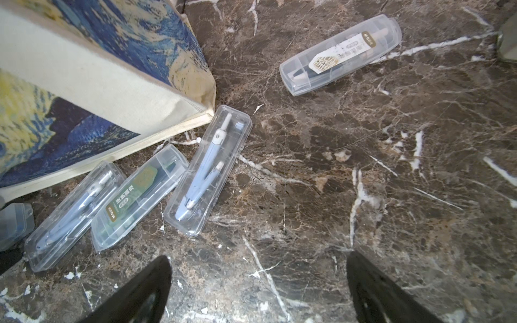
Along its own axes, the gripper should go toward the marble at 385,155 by 5.1in to the right and 0.4in up.
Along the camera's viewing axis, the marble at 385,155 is 7.3in out.
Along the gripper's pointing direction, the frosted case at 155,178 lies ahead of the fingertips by 4.5in.
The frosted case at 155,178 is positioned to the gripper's left.
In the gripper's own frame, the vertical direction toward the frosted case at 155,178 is down.
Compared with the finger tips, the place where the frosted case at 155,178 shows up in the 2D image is higher.
